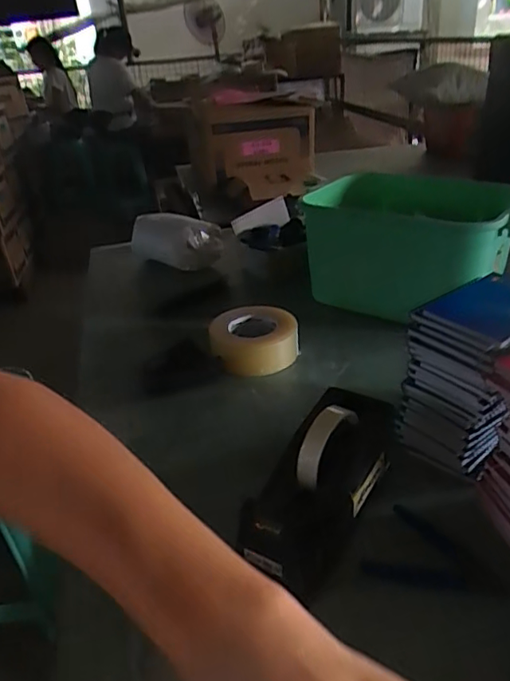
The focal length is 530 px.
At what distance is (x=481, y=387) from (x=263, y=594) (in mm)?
402

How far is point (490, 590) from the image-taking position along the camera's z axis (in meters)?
0.491

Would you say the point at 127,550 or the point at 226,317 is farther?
the point at 226,317

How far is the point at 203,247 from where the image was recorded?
1.152 metres

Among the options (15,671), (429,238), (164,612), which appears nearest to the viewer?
(164,612)

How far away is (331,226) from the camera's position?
0.966 metres

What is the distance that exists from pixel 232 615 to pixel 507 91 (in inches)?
63.03

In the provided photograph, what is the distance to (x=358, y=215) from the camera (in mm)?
936

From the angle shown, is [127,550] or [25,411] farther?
[25,411]

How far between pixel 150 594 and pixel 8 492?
92mm

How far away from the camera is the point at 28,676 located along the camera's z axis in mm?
1203

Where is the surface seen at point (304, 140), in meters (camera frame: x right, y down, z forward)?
(0.223, -0.895, 2.385)

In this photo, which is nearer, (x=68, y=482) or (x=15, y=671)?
(x=68, y=482)

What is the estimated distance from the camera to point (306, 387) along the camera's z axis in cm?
78.4

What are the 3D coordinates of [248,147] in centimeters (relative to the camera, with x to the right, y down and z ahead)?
(-3.0, -85.1, 235.4)

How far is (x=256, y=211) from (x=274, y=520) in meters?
0.859

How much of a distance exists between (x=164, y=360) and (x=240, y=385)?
0.401ft

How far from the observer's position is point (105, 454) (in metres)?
0.257

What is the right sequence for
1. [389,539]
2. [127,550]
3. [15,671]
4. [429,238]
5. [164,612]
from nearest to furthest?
[164,612] < [127,550] < [389,539] < [429,238] < [15,671]

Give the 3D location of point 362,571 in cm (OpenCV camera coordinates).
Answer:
(9.8, 21.1, 48.7)

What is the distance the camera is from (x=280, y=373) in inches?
31.37

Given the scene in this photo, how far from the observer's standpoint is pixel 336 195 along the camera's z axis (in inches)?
42.37

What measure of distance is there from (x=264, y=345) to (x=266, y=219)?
506 millimetres
